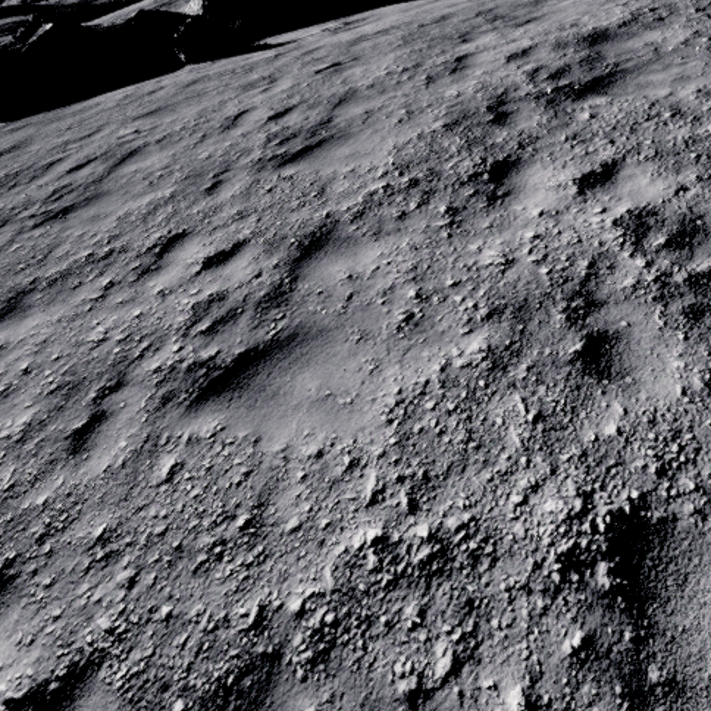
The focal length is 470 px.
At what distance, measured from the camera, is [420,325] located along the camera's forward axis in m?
3.81

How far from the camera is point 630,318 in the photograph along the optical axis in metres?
3.23

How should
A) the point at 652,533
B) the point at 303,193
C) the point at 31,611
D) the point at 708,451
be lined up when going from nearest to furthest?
the point at 652,533 < the point at 708,451 < the point at 31,611 < the point at 303,193

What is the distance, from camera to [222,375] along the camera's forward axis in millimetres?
4128

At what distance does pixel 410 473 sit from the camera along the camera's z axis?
9.81ft

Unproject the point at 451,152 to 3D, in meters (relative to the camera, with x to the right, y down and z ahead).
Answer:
(1.19, -2.51, 5.61)

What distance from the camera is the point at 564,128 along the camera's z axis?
5292 mm

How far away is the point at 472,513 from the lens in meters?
2.71

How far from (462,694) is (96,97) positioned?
57.9 ft

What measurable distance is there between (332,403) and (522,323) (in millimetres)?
1555

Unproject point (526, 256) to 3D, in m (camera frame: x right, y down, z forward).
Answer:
(1.50, -0.87, 3.98)

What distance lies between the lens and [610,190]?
14.0ft

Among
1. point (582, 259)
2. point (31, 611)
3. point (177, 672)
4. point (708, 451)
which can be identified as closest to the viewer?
point (708, 451)

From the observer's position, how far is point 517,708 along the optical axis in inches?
82.8

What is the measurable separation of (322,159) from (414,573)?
18.3 ft

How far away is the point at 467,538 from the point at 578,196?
3.43m

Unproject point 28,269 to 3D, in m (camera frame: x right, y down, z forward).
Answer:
(-4.49, -1.20, 6.73)

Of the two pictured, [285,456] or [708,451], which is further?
[285,456]

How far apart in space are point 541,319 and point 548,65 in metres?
5.33

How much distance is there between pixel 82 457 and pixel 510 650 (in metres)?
3.45

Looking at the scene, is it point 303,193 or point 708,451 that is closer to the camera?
point 708,451

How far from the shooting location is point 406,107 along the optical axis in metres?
6.88

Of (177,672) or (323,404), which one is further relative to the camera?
(323,404)
